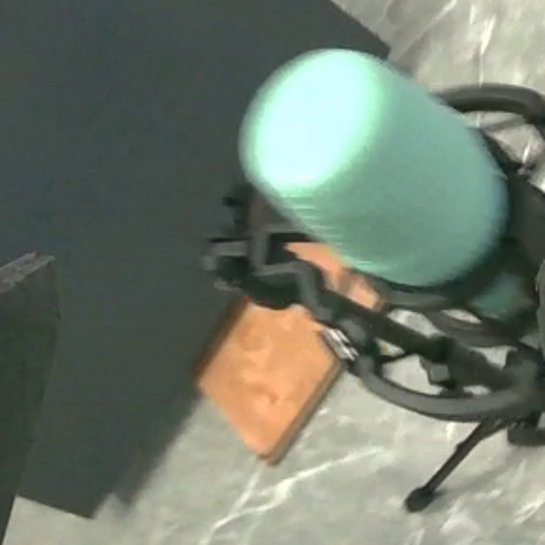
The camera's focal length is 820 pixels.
I need the length of the teal microphone.
[A] 0.07 meters
[B] 0.05 meters

A

From this vantage point, how far off is the teal microphone?
[A] 0.07 meters
[B] 0.17 meters
[C] 0.11 meters
[D] 0.05 meters

B

the teal microphone, width
[A] 0.03 meters
[B] 0.06 meters
[C] 0.04 meters
[D] 0.09 meters

C

